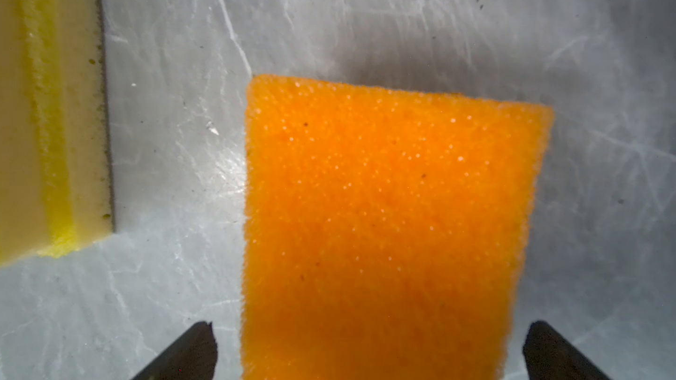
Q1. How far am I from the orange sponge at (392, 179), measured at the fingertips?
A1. Approximately 5.1 cm.

